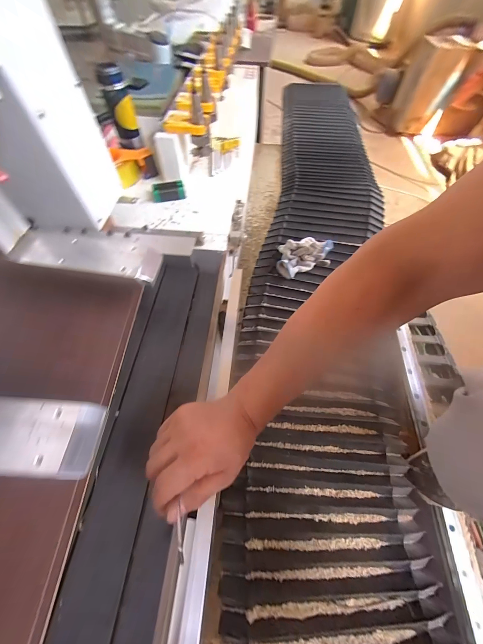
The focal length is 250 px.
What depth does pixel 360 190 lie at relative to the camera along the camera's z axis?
2.905ft

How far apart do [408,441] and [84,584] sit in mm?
623

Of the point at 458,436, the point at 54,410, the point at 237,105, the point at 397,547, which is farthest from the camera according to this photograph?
the point at 237,105

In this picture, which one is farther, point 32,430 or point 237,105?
point 237,105

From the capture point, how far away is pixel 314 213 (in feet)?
2.757

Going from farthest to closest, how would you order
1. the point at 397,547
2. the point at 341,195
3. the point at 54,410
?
1. the point at 341,195
2. the point at 397,547
3. the point at 54,410

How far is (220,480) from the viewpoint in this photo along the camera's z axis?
253 mm

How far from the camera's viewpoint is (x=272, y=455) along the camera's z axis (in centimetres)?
49.2

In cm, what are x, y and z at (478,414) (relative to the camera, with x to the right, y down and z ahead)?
(21.5, 8.4, 22.3)

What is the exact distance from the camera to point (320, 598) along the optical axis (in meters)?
0.390

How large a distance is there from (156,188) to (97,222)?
20.0cm

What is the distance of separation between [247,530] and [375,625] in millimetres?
224

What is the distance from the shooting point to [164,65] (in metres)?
1.052

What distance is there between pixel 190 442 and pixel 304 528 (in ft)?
1.138

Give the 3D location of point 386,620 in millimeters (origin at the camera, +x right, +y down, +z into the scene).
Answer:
(222, 457, 376)

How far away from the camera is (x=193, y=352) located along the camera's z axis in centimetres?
41.6

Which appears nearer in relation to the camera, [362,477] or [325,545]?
[325,545]

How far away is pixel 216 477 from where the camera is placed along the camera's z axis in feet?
0.821

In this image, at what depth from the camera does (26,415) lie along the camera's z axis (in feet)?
0.837

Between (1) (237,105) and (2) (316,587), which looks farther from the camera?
(1) (237,105)

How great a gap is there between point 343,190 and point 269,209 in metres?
0.345

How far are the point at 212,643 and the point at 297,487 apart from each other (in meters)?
0.343

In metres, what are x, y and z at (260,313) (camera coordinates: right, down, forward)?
(0.051, -0.024, 0.658)
